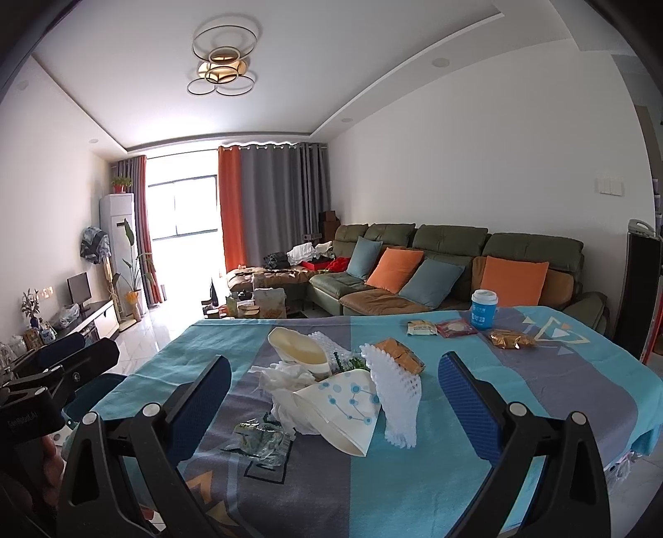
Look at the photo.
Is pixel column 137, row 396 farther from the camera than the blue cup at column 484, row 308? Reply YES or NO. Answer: NO
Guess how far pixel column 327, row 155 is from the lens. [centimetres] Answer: 392.3
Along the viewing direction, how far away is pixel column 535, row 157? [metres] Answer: 1.144
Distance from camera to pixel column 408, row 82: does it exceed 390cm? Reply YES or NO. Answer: NO
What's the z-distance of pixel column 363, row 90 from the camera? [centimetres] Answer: 215.2
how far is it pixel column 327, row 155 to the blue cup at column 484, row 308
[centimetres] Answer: 418.0
